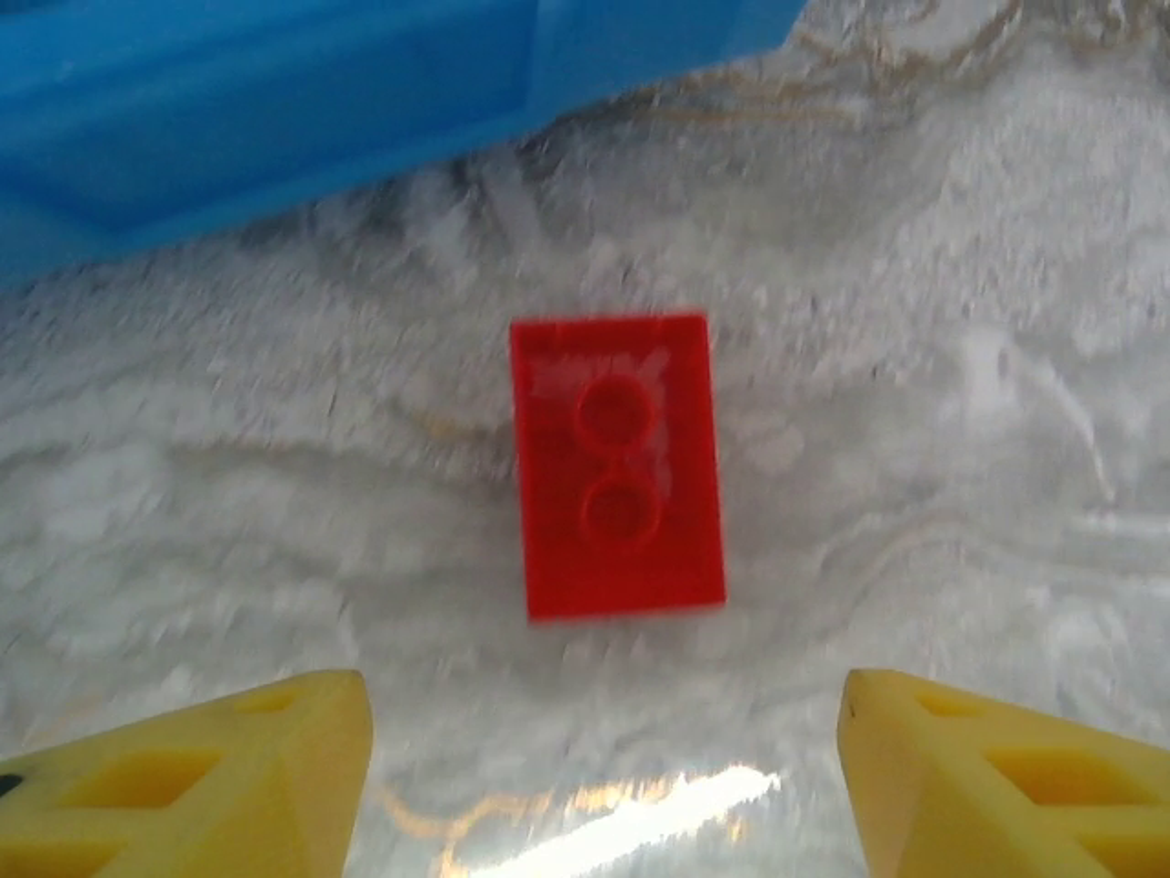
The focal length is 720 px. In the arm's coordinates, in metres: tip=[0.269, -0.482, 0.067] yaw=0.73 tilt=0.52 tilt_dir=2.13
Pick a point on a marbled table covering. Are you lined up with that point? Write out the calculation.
Marbled table covering: pixel (951, 421)
Spot straight below the gripper: (582, 640)
Error right in the image ≈ 0.072 m
Error up in the image ≈ 0.042 m
Image right, in the arm's axes = (cos(yaw), sin(yaw)) = (cos(0.73), sin(0.73)) = (0.745, 0.667)
Image up, in the arm's axes = (-sin(yaw), cos(yaw)) = (-0.667, 0.745)
Move = error right × image right + error up × image up = 0.072 × (0.745, 0.667) + 0.042 × (-0.667, 0.745) = (0.026, 0.079) m
New position = tip + move = (0.269, -0.482) + (0.026, 0.079) = (0.295, -0.403) m
Distance to move = √(0.026² + 0.079²) = 0.083 m
Lined up (within 0.02 m)? 0.083 ≥ 0.02, so no
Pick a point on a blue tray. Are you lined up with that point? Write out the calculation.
Blue tray: pixel (275, 110)
Spot straight below the gripper: (582, 640)
Error right in the image ≈ -0.042 m
Error up in the image ≈ 0.076 m
Image right, in the arm's axes = (cos(yaw), sin(yaw)) = (cos(0.73), sin(0.73)) = (0.745, 0.667)
Image up, in the arm's axes = (-sin(yaw), cos(yaw)) = (-0.667, 0.745)
Move = error right × image right + error up × image up = -0.042 × (0.745, 0.667) + 0.076 × (-0.667, 0.745) = (-0.082, 0.029) m
New position = tip + move = (0.269, -0.482) + (-0.082, 0.029) = (0.187, -0.453) m
Distance to move = √((-0.082)² + 0.029²) = 0.087 m
Lined up (within 0.02 m)? 0.087 ≥ 0.02, so no
